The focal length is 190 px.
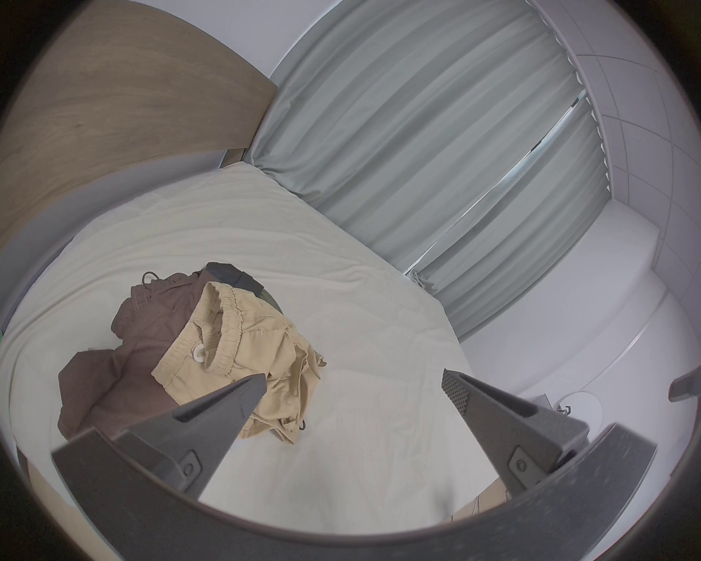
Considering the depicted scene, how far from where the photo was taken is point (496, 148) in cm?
90.4

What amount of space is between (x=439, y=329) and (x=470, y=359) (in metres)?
1.254

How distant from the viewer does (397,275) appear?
1.377m

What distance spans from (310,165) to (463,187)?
1.017 meters

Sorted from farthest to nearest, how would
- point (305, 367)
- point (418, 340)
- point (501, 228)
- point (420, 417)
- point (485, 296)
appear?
point (485, 296) → point (501, 228) → point (418, 340) → point (420, 417) → point (305, 367)

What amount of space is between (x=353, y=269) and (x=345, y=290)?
0.691 feet

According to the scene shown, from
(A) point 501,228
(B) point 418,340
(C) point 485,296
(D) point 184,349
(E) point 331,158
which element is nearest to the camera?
(D) point 184,349

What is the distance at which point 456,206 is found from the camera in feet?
3.882

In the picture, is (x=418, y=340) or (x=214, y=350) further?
(x=418, y=340)

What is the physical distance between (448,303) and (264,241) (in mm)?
1796

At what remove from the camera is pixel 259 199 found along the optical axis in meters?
0.778

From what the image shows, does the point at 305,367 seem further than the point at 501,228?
No

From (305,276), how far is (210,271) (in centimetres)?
32.8

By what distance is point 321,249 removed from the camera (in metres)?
0.858

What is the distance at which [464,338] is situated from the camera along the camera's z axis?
2.103 meters

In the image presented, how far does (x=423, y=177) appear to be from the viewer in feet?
3.496

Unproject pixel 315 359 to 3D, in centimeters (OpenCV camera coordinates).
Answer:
(-7.9, 18.0, 40.8)

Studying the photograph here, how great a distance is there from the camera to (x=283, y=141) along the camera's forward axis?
2.988 ft

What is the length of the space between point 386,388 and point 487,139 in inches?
59.93

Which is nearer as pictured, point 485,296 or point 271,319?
point 271,319

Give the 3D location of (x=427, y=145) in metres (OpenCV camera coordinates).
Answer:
(0.466, -0.819, 0.943)

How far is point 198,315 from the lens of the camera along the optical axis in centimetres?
28.0

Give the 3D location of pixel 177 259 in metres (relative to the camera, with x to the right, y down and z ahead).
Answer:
(-0.401, -0.050, 0.342)
